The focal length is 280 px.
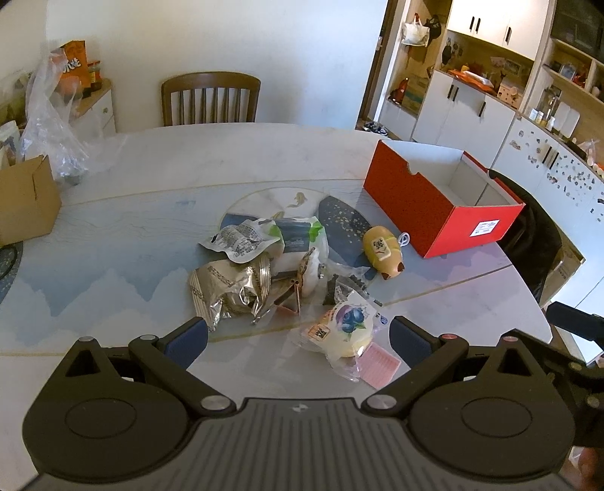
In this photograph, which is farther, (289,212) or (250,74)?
(250,74)

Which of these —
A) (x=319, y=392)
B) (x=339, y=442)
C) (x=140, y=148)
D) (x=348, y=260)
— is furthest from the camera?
(x=140, y=148)

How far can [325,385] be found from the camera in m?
0.269

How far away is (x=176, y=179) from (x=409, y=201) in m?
0.413

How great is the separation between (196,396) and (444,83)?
286.0cm

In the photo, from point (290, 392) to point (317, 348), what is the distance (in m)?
0.057

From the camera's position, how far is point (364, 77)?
1287mm

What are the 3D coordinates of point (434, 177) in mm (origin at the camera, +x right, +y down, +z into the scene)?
(330, -184, 611)

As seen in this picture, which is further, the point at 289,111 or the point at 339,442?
the point at 289,111

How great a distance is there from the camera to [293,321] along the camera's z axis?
318mm

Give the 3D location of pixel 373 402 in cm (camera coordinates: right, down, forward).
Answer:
(1.8, 3.6, 6.0)

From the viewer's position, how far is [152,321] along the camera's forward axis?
283mm

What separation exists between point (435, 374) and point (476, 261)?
0.488m

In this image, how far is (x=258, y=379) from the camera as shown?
0.861ft

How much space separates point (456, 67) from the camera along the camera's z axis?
6.396ft

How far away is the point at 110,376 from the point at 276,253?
0.277 metres

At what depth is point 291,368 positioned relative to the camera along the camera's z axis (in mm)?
277

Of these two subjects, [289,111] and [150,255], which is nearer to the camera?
[150,255]

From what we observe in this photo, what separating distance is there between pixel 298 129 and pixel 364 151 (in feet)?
0.618

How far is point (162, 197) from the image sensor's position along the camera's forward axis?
43.6 cm

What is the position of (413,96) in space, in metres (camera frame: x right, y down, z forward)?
(1.194, -1.630, 2.432)

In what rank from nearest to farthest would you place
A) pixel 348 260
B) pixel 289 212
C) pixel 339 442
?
1. pixel 339 442
2. pixel 348 260
3. pixel 289 212

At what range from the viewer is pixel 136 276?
0.320 m
